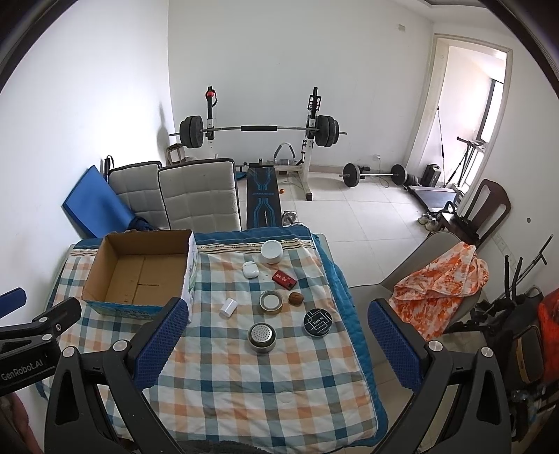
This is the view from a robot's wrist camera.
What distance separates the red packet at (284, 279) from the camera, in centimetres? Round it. 63 cm
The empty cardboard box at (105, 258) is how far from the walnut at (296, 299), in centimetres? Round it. 63 cm
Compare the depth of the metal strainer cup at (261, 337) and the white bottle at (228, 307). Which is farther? the white bottle
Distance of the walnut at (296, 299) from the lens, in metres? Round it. 0.57 m
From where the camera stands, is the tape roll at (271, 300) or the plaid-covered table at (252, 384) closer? the plaid-covered table
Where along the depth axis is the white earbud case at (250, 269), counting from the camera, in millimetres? 637 mm
